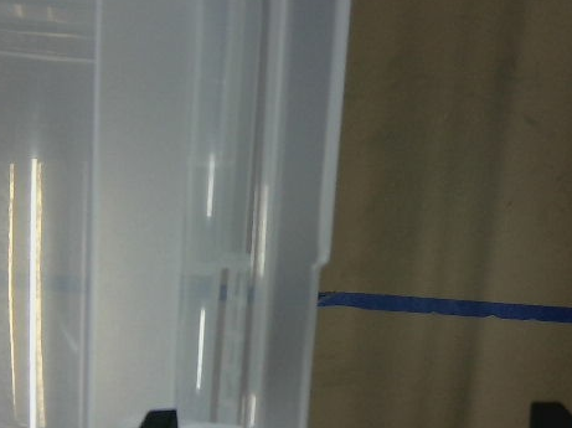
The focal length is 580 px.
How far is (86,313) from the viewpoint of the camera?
1.127 feet

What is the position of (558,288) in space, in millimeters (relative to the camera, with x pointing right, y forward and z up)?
(165, 344, -45)

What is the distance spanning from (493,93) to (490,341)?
0.490 ft

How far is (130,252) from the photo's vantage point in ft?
1.107

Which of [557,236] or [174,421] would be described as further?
[557,236]

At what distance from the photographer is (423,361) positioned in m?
0.352

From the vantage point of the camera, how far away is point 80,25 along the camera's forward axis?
0.315 metres

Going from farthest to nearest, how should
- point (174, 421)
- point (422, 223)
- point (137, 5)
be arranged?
point (422, 223), point (137, 5), point (174, 421)

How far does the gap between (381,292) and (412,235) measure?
0.039 meters

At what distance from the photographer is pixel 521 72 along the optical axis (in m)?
0.322

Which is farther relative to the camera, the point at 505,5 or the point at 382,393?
the point at 382,393

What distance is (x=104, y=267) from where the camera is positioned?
1.112 ft

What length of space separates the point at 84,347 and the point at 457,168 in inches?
9.58

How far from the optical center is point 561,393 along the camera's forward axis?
0.356m

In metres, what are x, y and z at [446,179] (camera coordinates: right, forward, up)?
(0.093, 0.332, 0.020)

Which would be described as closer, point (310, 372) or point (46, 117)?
point (46, 117)

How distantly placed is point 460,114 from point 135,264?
206mm

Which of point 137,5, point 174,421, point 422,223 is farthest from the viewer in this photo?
point 422,223

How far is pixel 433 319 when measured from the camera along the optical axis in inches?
13.67

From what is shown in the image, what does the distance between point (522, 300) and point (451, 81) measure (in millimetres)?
139

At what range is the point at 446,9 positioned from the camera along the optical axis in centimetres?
31.6

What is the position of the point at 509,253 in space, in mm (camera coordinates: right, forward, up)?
(133, 340, -24)
